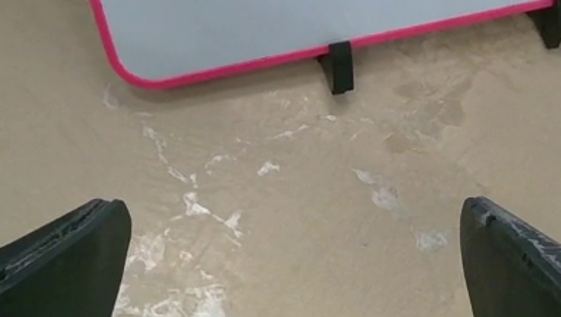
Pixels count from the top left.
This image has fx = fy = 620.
Operator: How far are the point at (28, 249) and the point at (356, 307) from each other?
A. 27.3 centimeters
B. 90.1 centimeters
C. 60.5 centimeters
D. 40.6 centimeters
Robot: A
Operator: how far away is the point at (107, 19) from the camera in this shot
A. 51.0 centimeters
B. 35.1 centimeters
C. 24.1 centimeters
Robot: B
Operator: Report the depth difference of the point at (283, 249) with respect to the point at (28, 249).
A. 25.8 centimeters
B. 37.9 centimeters
Robot: A
Operator: Please tell me the depth of the point at (356, 307) as seen from the camera.
A. 226.5 centimeters
B. 122.6 centimeters
C. 35.9 centimeters
D. 66.3 centimeters
Robot: C
Operator: For the log: distance between the point at (107, 19) and the point at (62, 167)?
A. 9.4 centimeters
B. 4.6 centimeters
Robot: A
Operator: Depth to the point at (62, 167), please.
A. 3.8 centimeters
B. 8.2 centimeters
C. 37.9 centimeters
D. 17.6 centimeters
Robot: C
Operator: In this picture, how far from the camera is the point at (470, 176)?
A. 38.1 centimeters
B. 67.9 centimeters
C. 21.4 centimeters
D. 12.0 centimeters
Robot: A
Operator: What's the depth to the point at (387, 170)?
A. 153.6 centimeters
B. 60.6 centimeters
C. 38.1 centimeters
D. 96.5 centimeters
Robot: C
